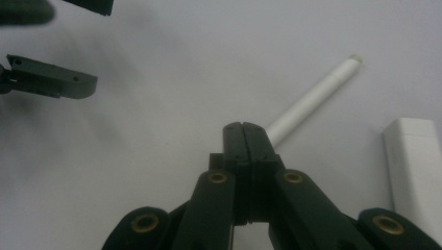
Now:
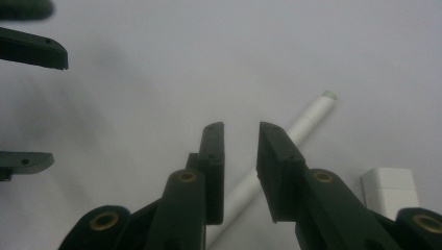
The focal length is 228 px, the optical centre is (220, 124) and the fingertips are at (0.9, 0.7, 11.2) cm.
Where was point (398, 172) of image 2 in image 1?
[420, 123]
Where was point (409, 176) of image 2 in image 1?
[430, 126]
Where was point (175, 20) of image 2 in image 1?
out of view
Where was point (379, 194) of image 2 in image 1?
[402, 140]
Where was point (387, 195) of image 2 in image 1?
[409, 141]
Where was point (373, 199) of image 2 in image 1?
[396, 147]
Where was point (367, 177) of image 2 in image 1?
[389, 130]
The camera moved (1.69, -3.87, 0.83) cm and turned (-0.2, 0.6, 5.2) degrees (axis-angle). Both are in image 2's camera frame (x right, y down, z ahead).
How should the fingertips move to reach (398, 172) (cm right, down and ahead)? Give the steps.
Same point in image 1: (420, 123)
Lens distortion: small
With the camera's turn undone = (420, 123) rotated by (0.2, -0.6, -5.2) degrees = (415, 104)
Disparity in y = 104 - 172 = -68 px
Pixels from centre = 104 - 124 = -20 px
Depth = (focal length · move down - pixels from centre · move ahead) / disparity = (228 · (-3.87) - (-20) · 0.83) / (-68) = (-882.36 - (-16.6)) / (-68) = -865.76 / (-68) = 12.7 cm
Right of the camera ≈ 10.1 cm
Down from the camera ≈ 2.7 cm
Offset = (right, down, depth) - fingertips = (10.1, 2.7, 12.7) - (0.9, 0.7, 11.2) = (9.2, 2.0, 1.5) cm
If I closed now, would that point be between the fingertips? no
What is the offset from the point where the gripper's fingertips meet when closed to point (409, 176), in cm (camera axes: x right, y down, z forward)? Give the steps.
Same point in image 1: (430, 126)
Lens distortion: small
With the camera's turn undone = (430, 126) rotated by (0.2, -0.6, -5.2) degrees = (425, 106)
Disparity in y = 106 - 176 = -70 px
Pixels from centre = 106 - 124 = -18 px
Depth = (focal length · move down - pixels from centre · move ahead) / disparity = (228 · (-3.87) - (-18) · 0.83) / (-70) = (-882.36 - (-14.94)) / (-70) = -867.42 / (-70) = 12.4 cm
Right of the camera = (x - centre x) · depth / focal length = (409 - 220) · 12.4 / 228 = 10.3 cm
Down from the camera = (y - centre y) · depth / focal length = (176 - 124) · 12.4 / 228 = 2.8 cm
Offset = (right, down, depth) - fingertips = (10.3, 2.8, 12.4) - (0.9, 0.7, 11.2) = (9.4, 2.1, 1.2) cm
If I closed now, would that point be between the fingertips? no
